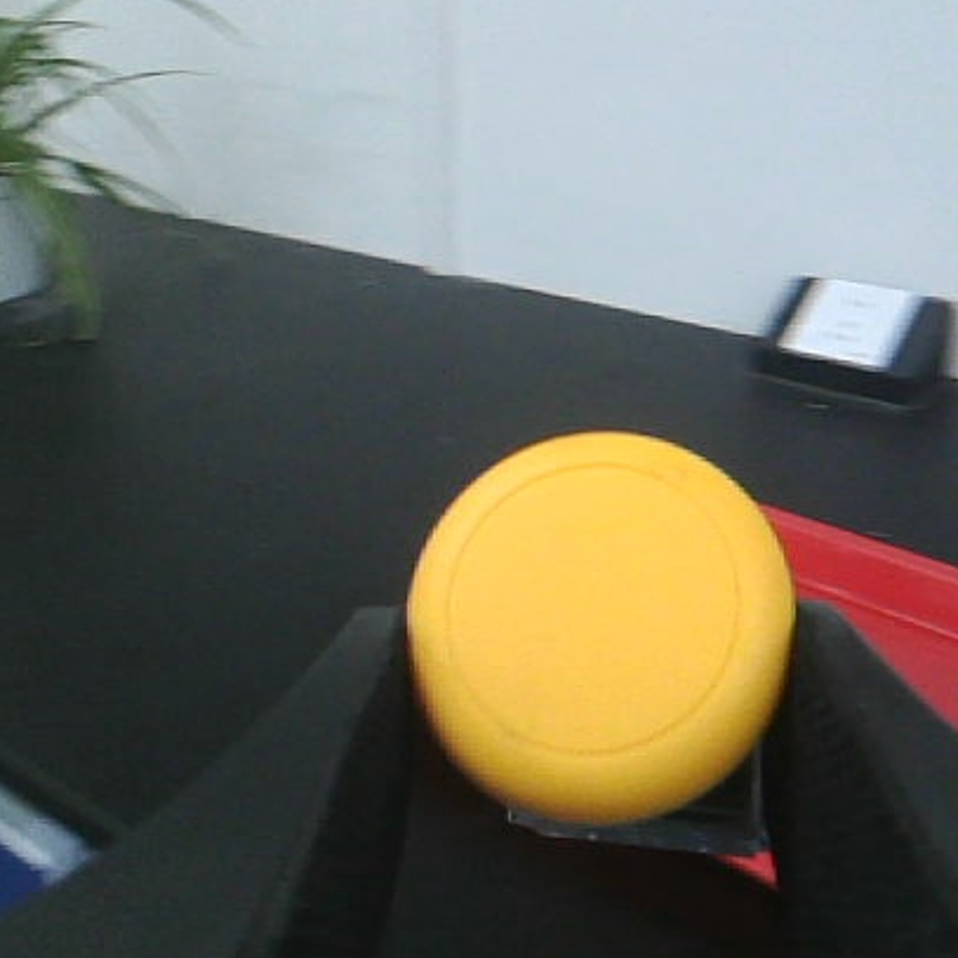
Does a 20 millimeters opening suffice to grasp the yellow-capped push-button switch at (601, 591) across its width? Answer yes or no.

no

